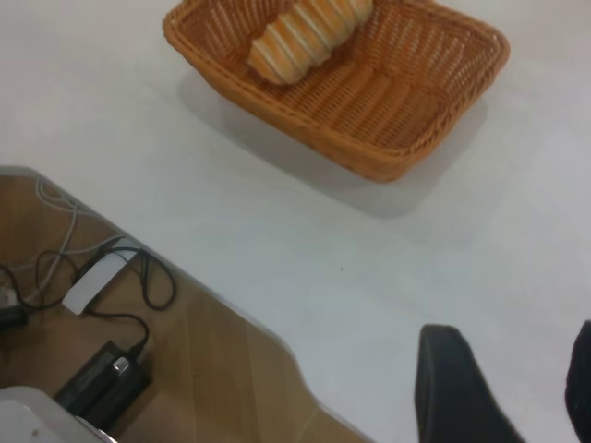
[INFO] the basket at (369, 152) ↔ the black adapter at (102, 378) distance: 0.961 m
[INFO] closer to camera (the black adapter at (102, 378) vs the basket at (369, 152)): The basket
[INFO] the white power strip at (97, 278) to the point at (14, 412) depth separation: 0.648 m
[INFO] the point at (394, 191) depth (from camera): 0.546 m
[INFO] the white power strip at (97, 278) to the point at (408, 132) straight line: 1.028 m
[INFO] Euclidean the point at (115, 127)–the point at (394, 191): 0.295 m
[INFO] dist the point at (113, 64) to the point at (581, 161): 0.504 m
